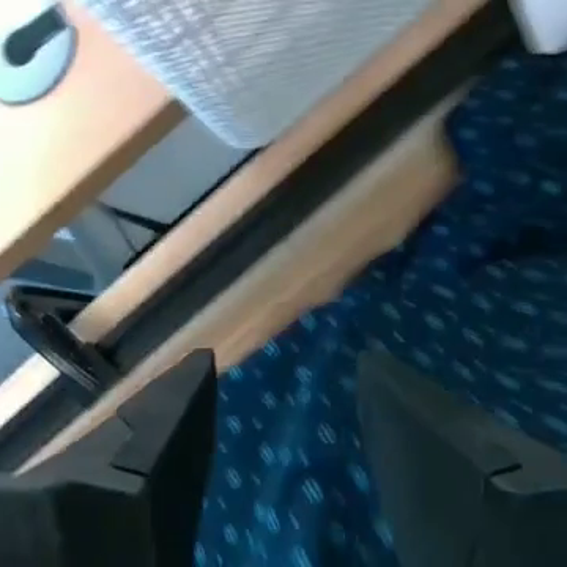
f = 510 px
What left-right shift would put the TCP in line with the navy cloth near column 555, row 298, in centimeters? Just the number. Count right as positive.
12.5

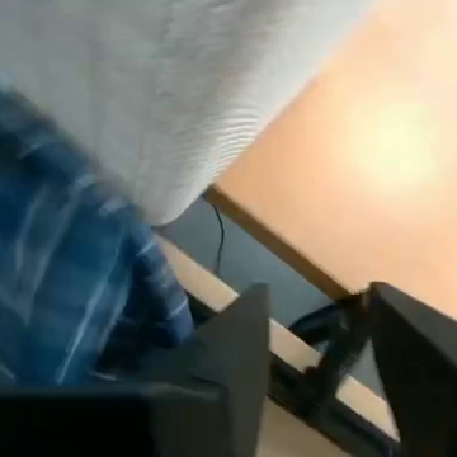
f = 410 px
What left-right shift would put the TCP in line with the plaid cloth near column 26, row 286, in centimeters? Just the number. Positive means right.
-12.5

